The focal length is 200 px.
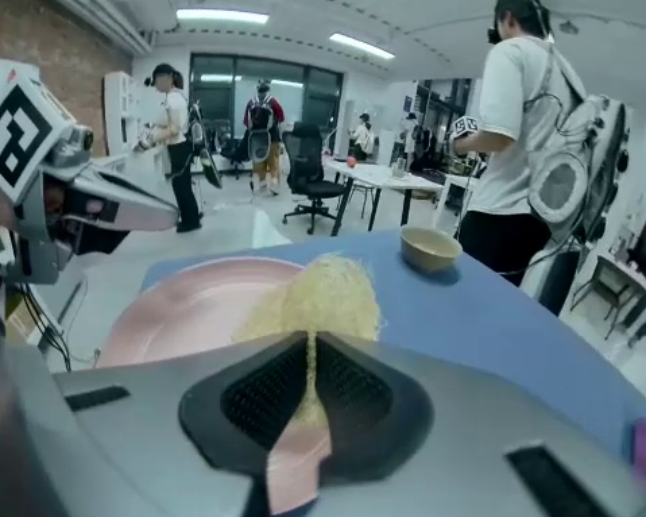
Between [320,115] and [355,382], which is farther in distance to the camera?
[320,115]

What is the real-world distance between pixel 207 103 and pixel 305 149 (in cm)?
306.7

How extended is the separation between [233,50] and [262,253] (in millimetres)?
4872

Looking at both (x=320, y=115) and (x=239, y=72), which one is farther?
(x=320, y=115)

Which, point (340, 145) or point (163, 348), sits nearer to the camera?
point (163, 348)

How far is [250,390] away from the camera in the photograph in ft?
0.22

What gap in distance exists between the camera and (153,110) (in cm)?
239.2

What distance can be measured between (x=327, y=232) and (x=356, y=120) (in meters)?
3.46

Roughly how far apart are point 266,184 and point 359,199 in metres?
1.47

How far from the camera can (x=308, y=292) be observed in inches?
4.92

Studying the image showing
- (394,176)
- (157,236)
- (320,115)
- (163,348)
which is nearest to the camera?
(163,348)

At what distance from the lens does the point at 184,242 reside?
1.68m

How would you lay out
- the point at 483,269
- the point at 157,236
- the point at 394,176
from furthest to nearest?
the point at 157,236, the point at 394,176, the point at 483,269

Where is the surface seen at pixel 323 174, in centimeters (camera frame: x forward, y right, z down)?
(220.4, 0.6, -96.1)

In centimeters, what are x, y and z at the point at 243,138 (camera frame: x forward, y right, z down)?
(344.8, -159.7, -238.4)

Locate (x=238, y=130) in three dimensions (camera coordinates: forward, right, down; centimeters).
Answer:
(356.2, -180.4, -268.9)

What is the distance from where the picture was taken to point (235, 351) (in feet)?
0.26

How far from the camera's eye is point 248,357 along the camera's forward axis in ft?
0.26

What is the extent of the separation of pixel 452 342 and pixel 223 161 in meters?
4.51

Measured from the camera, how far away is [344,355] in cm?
8.7

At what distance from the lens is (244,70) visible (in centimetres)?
291.9

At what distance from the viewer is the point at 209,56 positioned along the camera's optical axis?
2469 millimetres

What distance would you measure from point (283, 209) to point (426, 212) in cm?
228.3
